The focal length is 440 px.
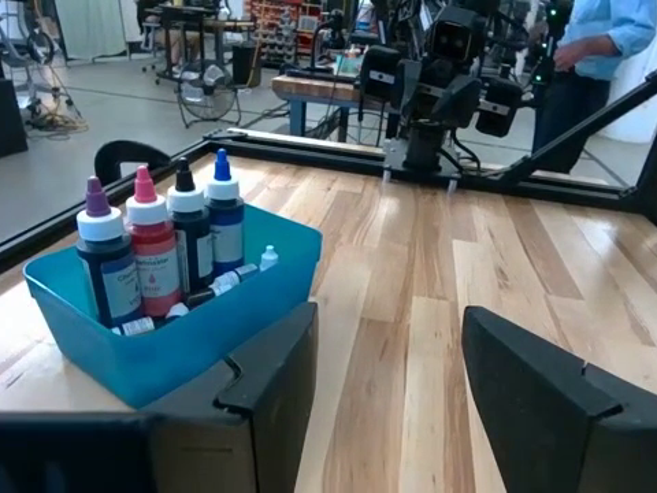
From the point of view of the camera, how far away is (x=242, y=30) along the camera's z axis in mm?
3822

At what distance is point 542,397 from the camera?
0.07m

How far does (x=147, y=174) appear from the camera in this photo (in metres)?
0.33

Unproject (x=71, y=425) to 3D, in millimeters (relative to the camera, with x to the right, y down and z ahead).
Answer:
(-20, 14, 36)

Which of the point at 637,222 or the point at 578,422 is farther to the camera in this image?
the point at 637,222

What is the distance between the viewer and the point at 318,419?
11.51 inches

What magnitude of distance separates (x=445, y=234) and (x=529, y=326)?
0.20 metres

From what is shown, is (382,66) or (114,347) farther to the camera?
(382,66)

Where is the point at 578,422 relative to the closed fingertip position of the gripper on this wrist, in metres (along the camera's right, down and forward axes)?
(0.019, 0.005, -0.047)

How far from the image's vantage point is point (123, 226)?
12.93 inches

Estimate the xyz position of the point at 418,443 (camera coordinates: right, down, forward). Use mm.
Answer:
(58, 126, 279)

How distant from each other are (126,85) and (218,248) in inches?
192.31

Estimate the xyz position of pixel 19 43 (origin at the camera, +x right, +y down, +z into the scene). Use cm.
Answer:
(-260.6, -172.2, 393.0)

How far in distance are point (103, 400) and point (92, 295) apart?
7.4 centimetres

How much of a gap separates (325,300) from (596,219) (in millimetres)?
506

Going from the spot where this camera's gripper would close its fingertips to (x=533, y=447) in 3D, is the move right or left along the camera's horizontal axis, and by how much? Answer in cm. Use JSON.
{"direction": "right", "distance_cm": 1.8}

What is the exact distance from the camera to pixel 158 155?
26.37 inches

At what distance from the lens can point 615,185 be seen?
76.8 centimetres

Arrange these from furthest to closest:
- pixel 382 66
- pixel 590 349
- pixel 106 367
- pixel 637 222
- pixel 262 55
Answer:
1. pixel 262 55
2. pixel 637 222
3. pixel 382 66
4. pixel 590 349
5. pixel 106 367

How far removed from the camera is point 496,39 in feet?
1.76

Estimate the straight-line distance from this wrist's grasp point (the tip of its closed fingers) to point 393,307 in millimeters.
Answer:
310

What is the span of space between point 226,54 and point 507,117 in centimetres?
396.2

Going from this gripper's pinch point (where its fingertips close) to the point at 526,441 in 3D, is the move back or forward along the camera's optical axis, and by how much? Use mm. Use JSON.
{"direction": "back", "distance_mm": 33}

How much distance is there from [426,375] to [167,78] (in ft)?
15.81

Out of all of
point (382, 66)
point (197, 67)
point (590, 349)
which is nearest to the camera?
point (590, 349)

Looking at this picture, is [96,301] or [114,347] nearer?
[114,347]

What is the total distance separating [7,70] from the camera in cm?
391.1
